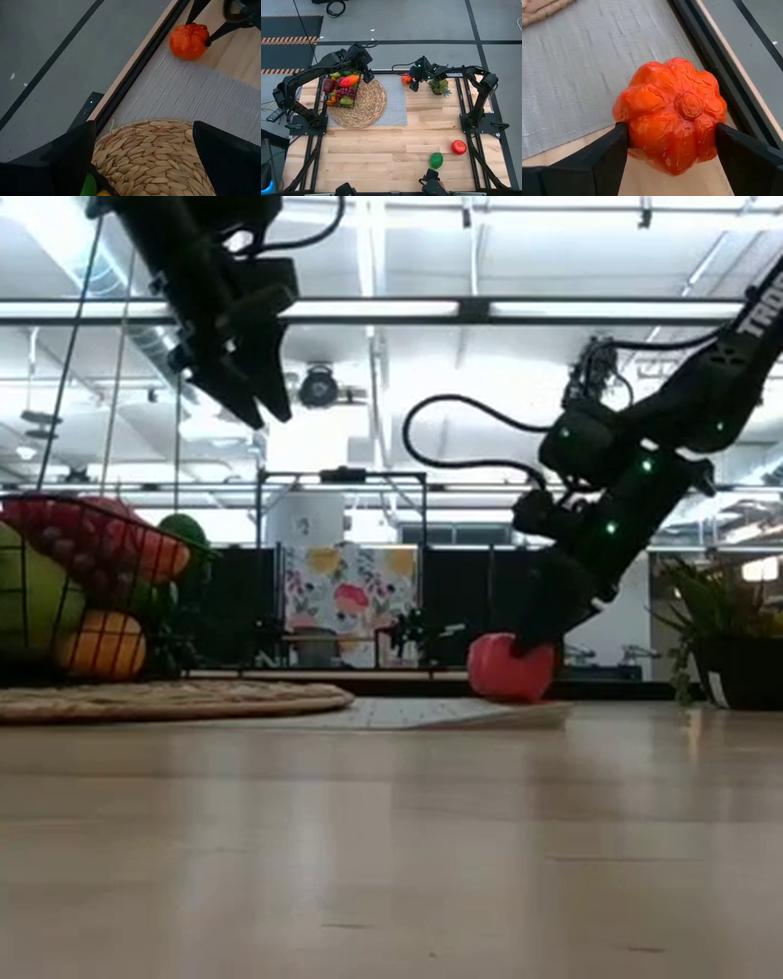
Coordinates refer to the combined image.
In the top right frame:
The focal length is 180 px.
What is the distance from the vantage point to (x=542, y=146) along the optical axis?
0.476ft

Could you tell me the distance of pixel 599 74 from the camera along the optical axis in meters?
0.170

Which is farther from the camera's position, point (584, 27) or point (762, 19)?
point (762, 19)

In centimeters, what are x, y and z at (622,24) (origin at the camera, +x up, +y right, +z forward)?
(8.0, -3.2, 19.2)

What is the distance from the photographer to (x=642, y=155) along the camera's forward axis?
10.1 centimetres

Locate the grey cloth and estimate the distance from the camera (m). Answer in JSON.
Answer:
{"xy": [566, 81], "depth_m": 0.166}

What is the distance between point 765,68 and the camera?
4.073 ft

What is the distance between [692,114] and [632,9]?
15.5 cm

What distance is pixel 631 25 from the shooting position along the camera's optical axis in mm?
193

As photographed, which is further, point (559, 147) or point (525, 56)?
point (525, 56)

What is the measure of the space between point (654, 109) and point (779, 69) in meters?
1.476

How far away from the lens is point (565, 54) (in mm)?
176

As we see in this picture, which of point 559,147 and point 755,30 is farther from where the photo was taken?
point 755,30

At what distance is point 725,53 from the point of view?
16.8 centimetres

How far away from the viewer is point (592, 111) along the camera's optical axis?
6.21 inches

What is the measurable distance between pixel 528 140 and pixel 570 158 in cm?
11.1

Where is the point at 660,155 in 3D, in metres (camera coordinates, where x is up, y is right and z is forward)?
(-0.032, 0.005, 0.098)

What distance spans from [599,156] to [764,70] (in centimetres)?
144.8
